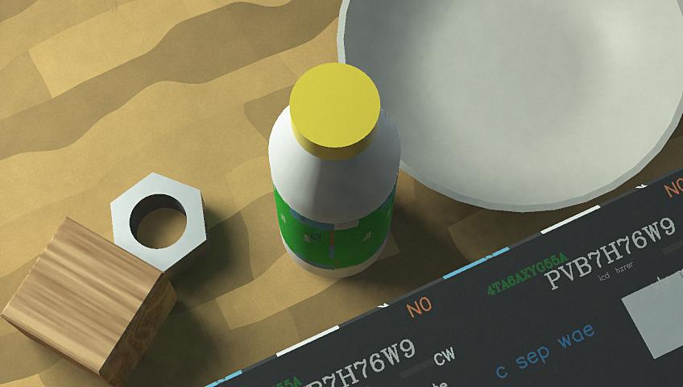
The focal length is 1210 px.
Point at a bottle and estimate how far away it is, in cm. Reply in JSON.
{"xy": [334, 171], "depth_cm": 41.3}
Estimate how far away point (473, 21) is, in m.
0.558
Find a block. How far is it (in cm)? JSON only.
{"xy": [92, 303], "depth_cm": 47.3}
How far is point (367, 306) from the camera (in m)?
0.521
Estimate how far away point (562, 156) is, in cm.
53.4
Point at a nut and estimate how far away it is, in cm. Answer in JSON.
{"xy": [151, 200], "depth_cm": 52.1}
